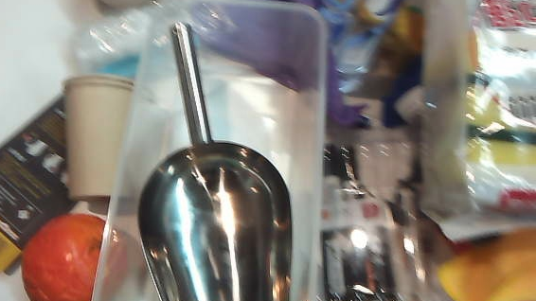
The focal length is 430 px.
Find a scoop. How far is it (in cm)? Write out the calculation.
Position in the image: (215, 221)
Edges: (145, 185), (285, 185)
Size in the image = 285 - 145 = 140 px
Actual size ≈ 11.3 cm
Depth = focal length * actual size / size in the image = 430 * 11.3 / 140 = 34.7 cm
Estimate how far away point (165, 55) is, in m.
0.370
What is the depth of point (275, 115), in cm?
42.3
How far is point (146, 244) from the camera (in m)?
0.345
